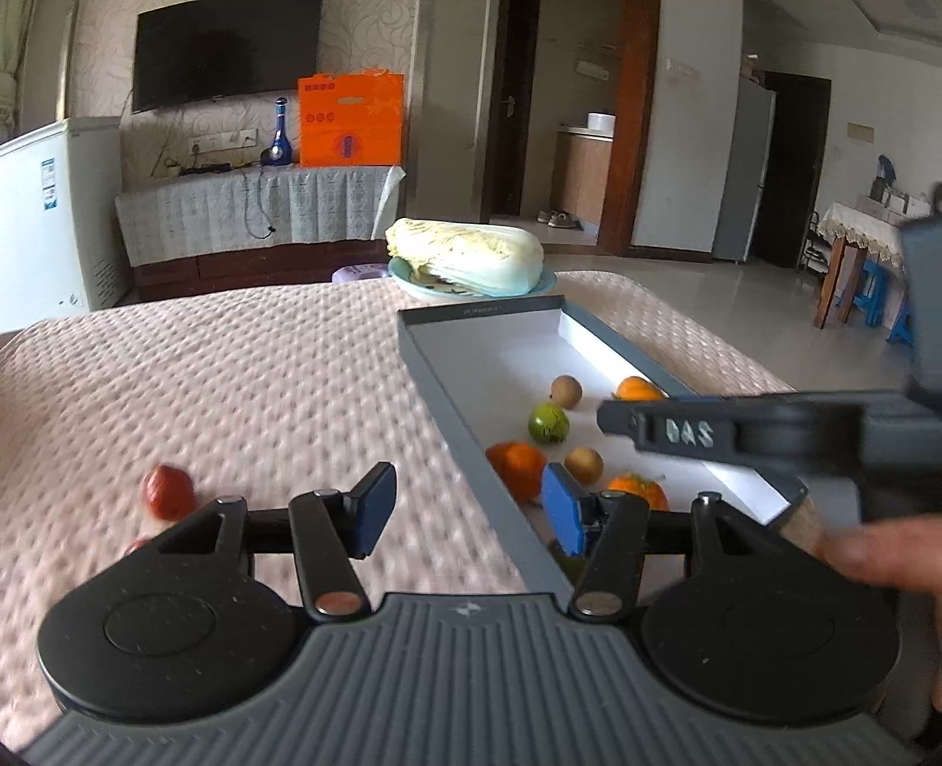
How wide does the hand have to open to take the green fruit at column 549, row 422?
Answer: 2.8 cm.
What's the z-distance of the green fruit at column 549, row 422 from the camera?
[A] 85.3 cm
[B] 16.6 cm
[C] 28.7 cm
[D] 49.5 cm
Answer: [C] 28.7 cm
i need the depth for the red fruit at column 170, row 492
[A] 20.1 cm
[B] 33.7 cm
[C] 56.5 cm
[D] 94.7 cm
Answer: [A] 20.1 cm
